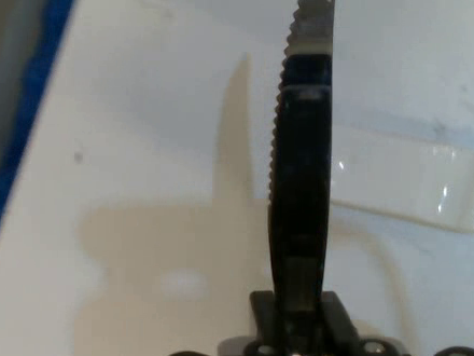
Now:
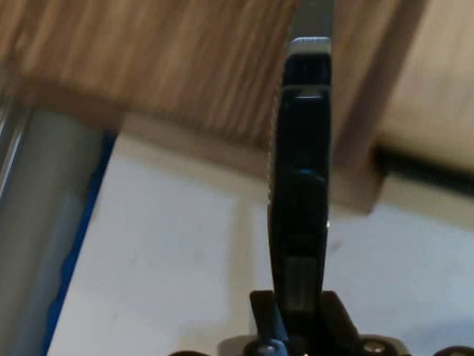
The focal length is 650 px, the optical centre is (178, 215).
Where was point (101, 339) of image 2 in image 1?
[148, 52]
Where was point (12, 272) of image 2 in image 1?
out of view
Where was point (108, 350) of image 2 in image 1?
[158, 69]
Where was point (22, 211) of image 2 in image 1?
out of view
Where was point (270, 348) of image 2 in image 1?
on the gripper
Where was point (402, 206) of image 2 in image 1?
out of view
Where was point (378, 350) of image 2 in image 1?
on the gripper
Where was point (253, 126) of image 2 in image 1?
out of view
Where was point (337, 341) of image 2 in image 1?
on the gripper
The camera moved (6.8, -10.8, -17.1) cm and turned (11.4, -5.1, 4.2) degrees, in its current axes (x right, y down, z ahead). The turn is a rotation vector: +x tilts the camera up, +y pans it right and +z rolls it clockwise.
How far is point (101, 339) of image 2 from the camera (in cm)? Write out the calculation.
Same point in image 1: (148, 52)
Lens distortion: small
With the camera's turn undone = (148, 52) rotated by (-11.4, 5.1, -4.2) degrees = (199, 185)
Disparity in y = 185 − 339 = -154 px
Pixels from centre = 185 − 215 = -30 px
Depth = (focal length × move down − pixels from centre × move ahead) / disparity = (650 × (-10.8) − (-30) × (-17.1)) / (-154) = (-7020 − 513) / (-154) = -7533 / (-154) = 48.9 cm
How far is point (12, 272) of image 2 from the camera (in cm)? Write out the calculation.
Same point in image 1: out of view, so can't triangulate
Depth by eye ≈ 59.2 cm
